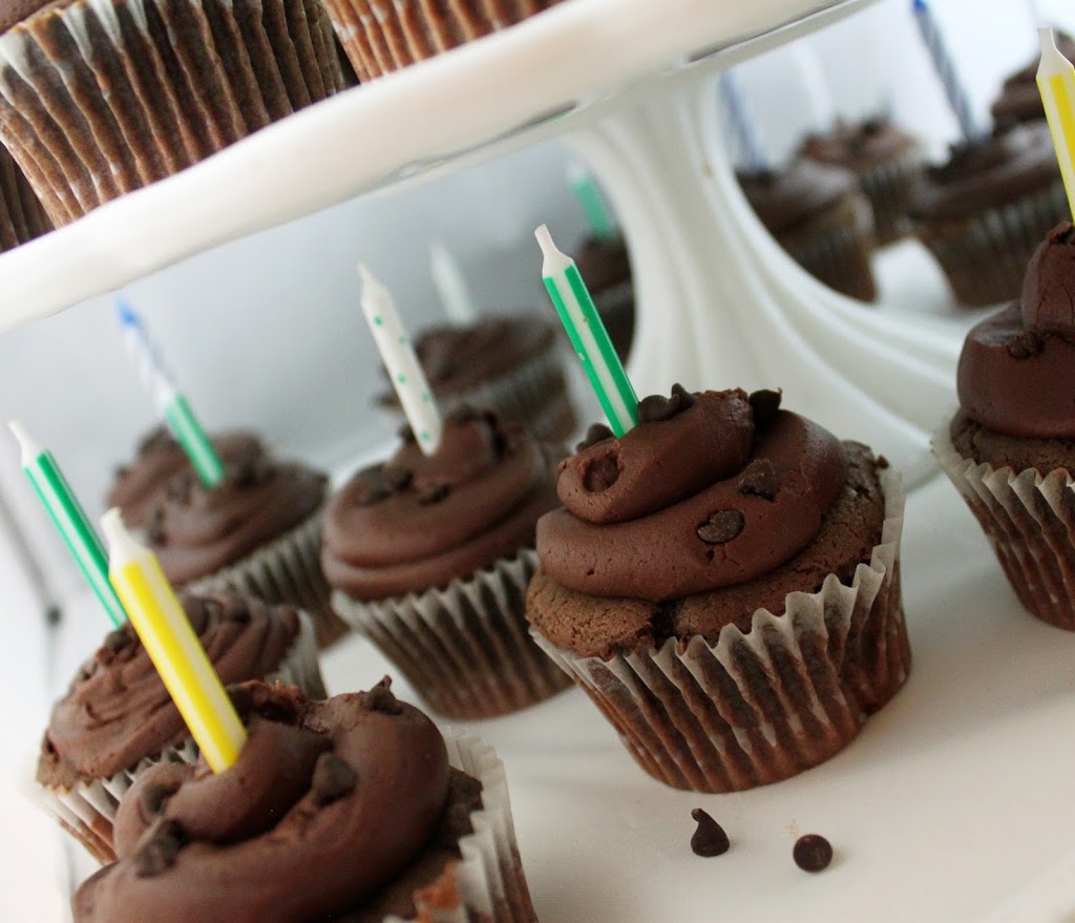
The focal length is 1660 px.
In the real world, how wide is the white candle with green dots at (401, 362) in cm?
0.7 cm

How much distance separates the camera from the chocolate cupcake with chocolate chips at (723, 586) in cm?
27.9 cm

To grasp the green striped candle at (588, 337), what opening width is needed in cm?
0.6 cm

